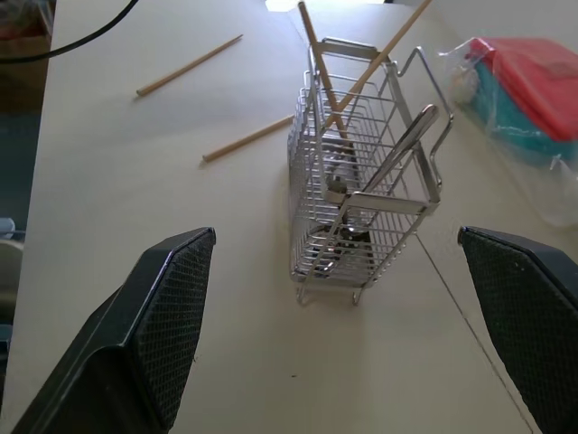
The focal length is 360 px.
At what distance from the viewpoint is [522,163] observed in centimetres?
51.4

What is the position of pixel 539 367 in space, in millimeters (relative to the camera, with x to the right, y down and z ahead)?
(49, 29, 68)

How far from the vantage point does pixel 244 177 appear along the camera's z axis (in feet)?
1.339

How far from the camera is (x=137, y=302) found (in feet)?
0.205

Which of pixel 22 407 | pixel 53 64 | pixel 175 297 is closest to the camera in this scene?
pixel 175 297

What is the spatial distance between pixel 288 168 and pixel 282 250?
117mm

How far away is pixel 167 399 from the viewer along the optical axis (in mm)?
67

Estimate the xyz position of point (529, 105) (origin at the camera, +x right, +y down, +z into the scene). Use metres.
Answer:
(0.350, -0.159, 0.504)

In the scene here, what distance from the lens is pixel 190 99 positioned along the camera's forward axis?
0.474 m

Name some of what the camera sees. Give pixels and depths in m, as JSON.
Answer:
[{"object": "metal spoon", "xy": [408, 139], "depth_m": 0.272}]

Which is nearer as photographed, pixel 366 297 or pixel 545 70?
pixel 366 297

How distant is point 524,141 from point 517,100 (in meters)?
0.060

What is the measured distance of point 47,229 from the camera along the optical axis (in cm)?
32.7

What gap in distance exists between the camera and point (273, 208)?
1.274ft

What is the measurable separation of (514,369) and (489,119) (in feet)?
1.816

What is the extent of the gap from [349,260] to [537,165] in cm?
37.6

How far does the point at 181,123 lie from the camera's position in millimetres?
444

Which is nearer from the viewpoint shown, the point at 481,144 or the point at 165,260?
the point at 165,260
